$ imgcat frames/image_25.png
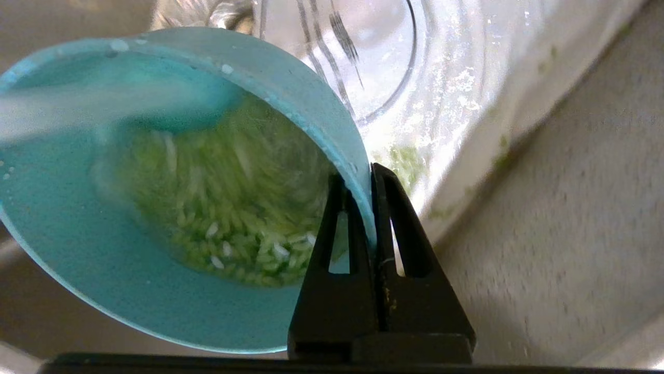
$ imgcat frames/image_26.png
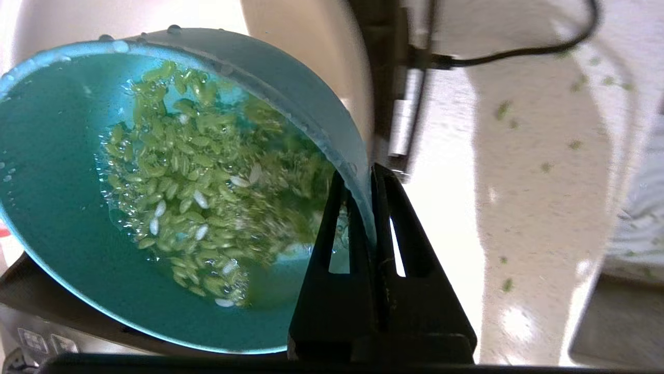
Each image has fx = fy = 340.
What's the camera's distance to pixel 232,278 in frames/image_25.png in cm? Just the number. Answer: 17.6
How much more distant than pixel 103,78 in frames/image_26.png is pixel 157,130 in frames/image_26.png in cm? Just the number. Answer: 2.7
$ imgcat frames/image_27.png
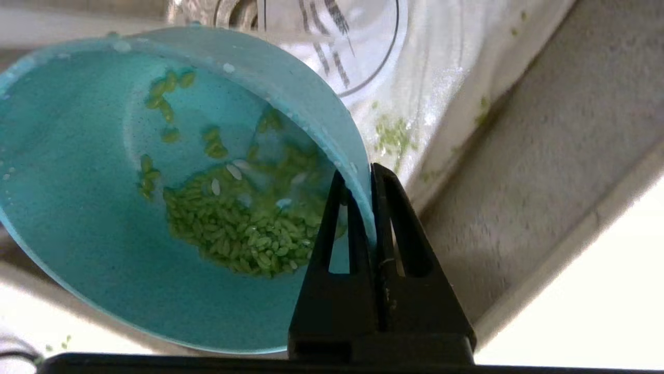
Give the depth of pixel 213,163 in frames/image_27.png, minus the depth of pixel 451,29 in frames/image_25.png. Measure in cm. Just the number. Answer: -11.7
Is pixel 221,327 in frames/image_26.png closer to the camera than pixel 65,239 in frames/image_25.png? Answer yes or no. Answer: No
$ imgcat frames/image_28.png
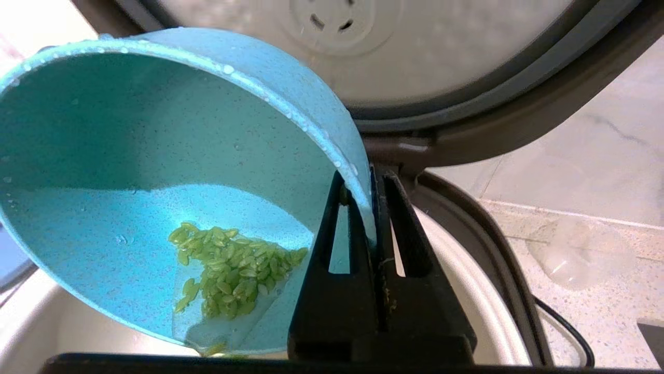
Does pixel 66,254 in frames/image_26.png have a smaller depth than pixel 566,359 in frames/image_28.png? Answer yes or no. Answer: Yes
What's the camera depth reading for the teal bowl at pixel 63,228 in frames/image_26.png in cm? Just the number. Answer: 14.7
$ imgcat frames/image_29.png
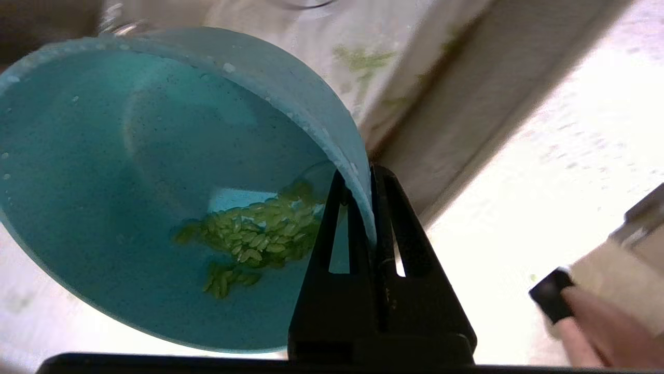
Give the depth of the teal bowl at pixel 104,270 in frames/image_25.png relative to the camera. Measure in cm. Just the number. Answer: 15.0
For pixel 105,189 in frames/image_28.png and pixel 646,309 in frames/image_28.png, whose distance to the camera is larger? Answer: pixel 646,309 in frames/image_28.png
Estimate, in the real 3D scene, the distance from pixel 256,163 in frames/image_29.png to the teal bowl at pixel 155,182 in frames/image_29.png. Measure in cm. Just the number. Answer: 5.3
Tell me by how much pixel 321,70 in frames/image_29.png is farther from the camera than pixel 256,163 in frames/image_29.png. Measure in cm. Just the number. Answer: 22.7
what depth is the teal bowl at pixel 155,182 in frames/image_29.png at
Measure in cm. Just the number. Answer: 17.1
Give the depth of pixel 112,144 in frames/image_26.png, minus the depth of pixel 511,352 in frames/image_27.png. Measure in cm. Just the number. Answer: -7.2
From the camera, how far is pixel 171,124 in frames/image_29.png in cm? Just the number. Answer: 15.9
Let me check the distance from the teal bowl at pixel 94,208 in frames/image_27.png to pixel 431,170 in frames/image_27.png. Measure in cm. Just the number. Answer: 33.1
